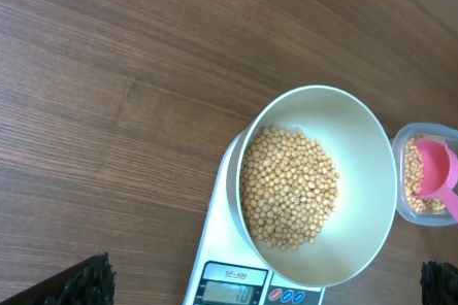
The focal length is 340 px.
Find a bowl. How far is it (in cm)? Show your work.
Position in the image: (315, 108)
Edge pixels: (253, 122), (380, 249)
Size in the image = √((380 - 253)² + (249 - 122)²) = 180 px
True size ≈ 16.3 cm
Depth = focal length · true size / size in the image = 340 · 16.3 / 180 = 30.8 cm
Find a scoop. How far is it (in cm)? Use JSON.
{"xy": [442, 172], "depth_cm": 38.9}
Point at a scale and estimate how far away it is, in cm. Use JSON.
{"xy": [239, 297], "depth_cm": 32.5}
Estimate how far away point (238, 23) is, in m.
0.366
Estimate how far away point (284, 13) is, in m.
0.396
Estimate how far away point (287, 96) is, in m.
0.264
